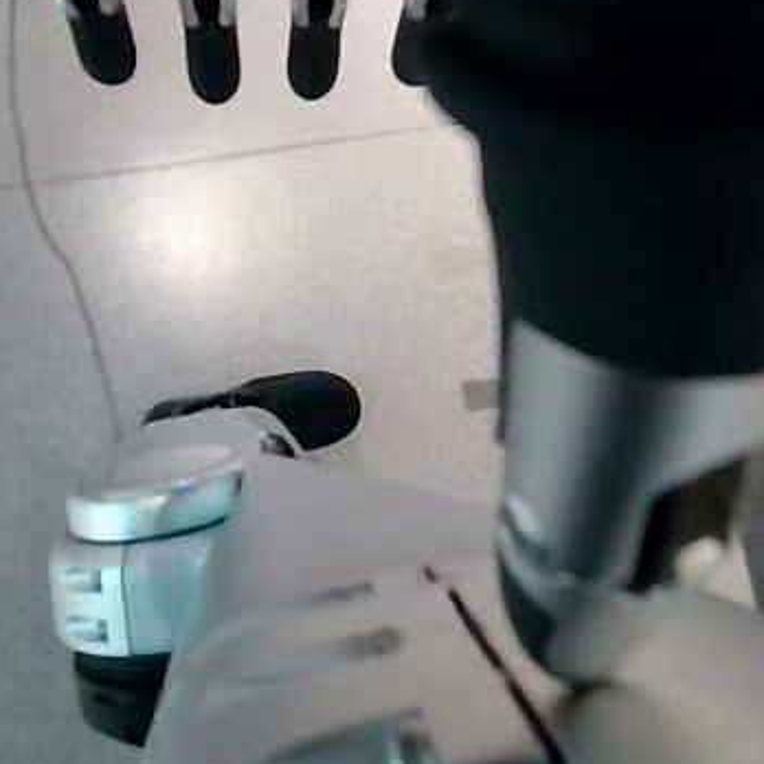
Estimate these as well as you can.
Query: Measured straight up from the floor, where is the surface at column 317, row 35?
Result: Approximately 18.1 inches.
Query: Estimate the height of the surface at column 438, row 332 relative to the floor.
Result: Approximately 0.0 inches.
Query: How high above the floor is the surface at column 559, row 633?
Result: Approximately 21.4 inches.
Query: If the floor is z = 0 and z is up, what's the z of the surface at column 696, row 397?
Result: Approximately 22.5 inches.
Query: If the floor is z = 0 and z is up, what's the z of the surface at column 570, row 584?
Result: Approximately 21.6 inches.
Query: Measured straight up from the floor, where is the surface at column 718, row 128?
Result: Approximately 23.0 inches.
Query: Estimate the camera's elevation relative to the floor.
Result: Approximately 24.8 inches.
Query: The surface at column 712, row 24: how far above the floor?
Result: Approximately 23.2 inches.
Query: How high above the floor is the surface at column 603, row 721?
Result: Approximately 21.3 inches.
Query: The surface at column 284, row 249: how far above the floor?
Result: Approximately 0.0 inches.
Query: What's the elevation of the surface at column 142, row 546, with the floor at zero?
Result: Approximately 14.3 inches.
